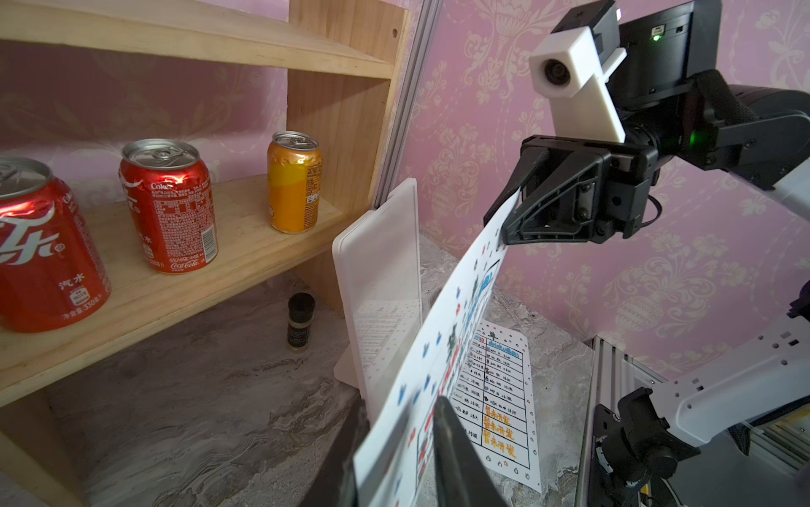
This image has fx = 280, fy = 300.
(1) Tell me the up/down offset of the red cola can at [164, 176] relative to the end effector's line of sight in the wrist image.
1: up 3.1 cm
2: down 3.1 cm
Solution: 1
(2) Tell me the up/down offset of the orange can at [293, 154] relative to the end effector's line of sight in the wrist image.
1: down 3.1 cm
2: up 3.1 cm
Solution: 2
(3) Would the gripper still be short of the red cola can at [164, 176] after advancing 30 cm in the direction it points?
1: No
2: Yes
Solution: 1
(4) distance left right from fingers to the red cola can at [164, 176]?
1: left 19.9 cm
2: right 19.9 cm
Solution: 1
